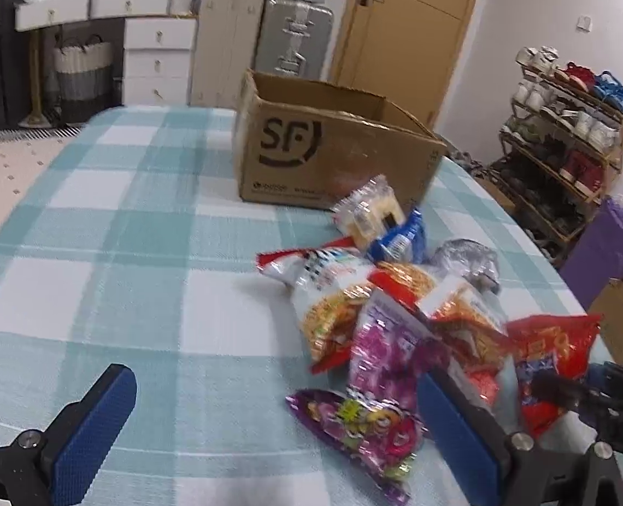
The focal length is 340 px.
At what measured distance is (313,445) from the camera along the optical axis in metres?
0.168

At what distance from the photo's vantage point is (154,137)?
0.415m

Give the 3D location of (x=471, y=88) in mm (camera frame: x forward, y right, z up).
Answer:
(2189, 1273, 1280)

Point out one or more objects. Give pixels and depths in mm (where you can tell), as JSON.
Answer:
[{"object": "open cardboard box", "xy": [329, 157], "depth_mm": 319}, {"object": "purple candy bag", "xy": [362, 419], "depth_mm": 151}, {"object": "shoe rack", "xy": [569, 135]}]

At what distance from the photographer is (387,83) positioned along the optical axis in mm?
2253

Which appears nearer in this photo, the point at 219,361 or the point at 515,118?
the point at 219,361

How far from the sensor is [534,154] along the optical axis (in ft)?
4.719

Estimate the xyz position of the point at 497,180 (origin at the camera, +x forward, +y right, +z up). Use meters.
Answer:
(1.684, 1.066, 0.421)

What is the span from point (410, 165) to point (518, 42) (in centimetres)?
232.1

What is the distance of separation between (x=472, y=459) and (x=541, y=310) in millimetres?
365

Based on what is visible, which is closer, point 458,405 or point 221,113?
point 458,405

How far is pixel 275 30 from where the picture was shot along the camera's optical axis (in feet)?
4.609

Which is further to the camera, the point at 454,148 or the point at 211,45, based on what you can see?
the point at 454,148

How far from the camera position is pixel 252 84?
32.5cm

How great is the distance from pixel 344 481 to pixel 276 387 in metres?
0.071

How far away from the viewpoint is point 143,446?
13.9 cm

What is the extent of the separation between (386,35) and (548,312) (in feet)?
7.612

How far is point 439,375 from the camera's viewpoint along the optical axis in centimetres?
10.0
